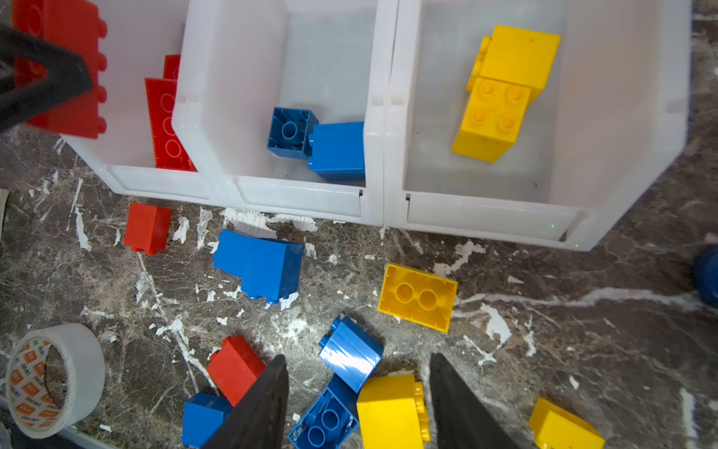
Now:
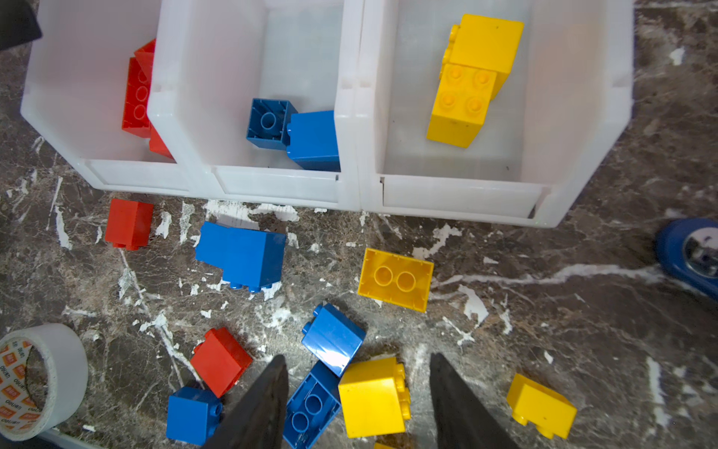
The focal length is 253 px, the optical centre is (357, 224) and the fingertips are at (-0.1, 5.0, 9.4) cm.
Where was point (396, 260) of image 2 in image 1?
[418, 277]
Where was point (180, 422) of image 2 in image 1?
[195, 429]
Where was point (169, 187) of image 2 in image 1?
[189, 194]
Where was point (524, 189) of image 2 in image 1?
[558, 211]
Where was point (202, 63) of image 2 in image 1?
[226, 73]
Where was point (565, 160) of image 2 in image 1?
[605, 185]
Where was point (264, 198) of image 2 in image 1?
[284, 210]
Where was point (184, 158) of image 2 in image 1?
[205, 168]
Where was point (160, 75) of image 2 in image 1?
[185, 86]
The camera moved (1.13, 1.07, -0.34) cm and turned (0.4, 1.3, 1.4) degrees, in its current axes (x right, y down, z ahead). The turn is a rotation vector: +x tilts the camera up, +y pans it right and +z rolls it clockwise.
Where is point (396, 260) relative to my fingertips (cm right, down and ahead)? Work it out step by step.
Match in image 1: (418, 277)
Lens distortion: small, but non-square pixels can throw off triangulation
Depth ≈ 17.7 cm
Right of the camera = (x − centre x) × depth / focal length = (396 − 357) × 17.7 / 253 = 2.7 cm
Down from the camera = (y − centre y) × depth / focal length = (260 − 224) × 17.7 / 253 = 2.5 cm
Offset = (right, down, depth) − fingertips = (2.7, 2.5, 17.7) − (-0.1, 5.0, 9.4) = (2.8, -2.5, 8.3) cm
Between the fingers? no
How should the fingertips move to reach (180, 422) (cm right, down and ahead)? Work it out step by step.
Match in image 1: (195, 429)
Lens distortion: small
Without the rotation = (195, 429) rotated by (-0.4, -1.3, -1.4) degrees = (191, 439)
Disparity in y = 439 − 422 = 17 px
Pixels from centre = 439 − 224 = 215 px
Depth = (focal length × move down − pixels from centre × move ahead) / disparity = (253 × 1.07 − 215 × (-0.34)) / 17 = (270.71 − (-73.1)) / 17 = 343.81 / 17 = 20.2 cm
Right of the camera ≈ -14.3 cm
Down from the camera ≈ 14.9 cm
Offset = (right, down, depth) − fingertips = (-14.3, 14.9, 20.2) − (-0.1, 5.0, 9.4) = (-14.2, 9.9, 10.8) cm
Between the fingers? no
